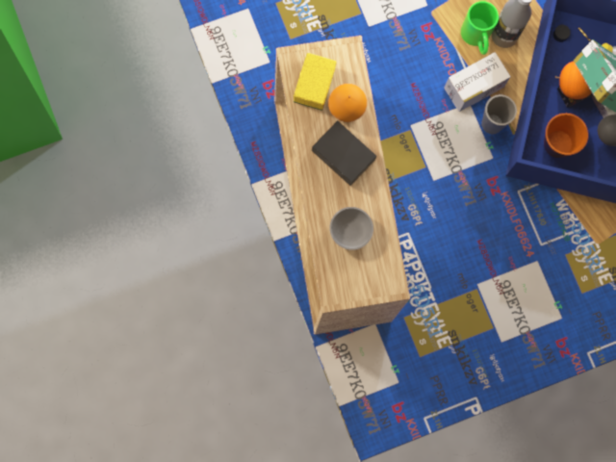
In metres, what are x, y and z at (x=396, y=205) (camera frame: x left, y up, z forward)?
(-0.186, 0.054, 2.689)

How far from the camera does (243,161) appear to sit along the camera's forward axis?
2.695 meters

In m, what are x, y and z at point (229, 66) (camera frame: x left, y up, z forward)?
(0.169, 0.353, 2.735)

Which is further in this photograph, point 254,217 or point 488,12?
point 254,217

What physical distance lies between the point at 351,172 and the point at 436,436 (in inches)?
50.85

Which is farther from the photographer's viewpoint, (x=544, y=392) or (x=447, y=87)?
(x=544, y=392)

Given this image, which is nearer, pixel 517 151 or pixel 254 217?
pixel 517 151

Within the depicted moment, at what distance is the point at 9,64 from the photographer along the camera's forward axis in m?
2.878

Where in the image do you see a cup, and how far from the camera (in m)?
(498, 114), 2.722 m

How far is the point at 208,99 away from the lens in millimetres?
3567

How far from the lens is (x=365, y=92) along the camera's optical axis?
2.391 metres

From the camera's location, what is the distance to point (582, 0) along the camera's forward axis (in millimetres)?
2705

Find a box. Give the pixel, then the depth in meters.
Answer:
(476, 82), 2.674 meters

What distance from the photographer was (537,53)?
2.692 metres

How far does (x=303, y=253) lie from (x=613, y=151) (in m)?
0.702

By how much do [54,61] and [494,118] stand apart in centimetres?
141.4

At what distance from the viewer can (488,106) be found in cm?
266.4

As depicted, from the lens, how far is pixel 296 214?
8.743ft

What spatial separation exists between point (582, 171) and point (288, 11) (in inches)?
28.43
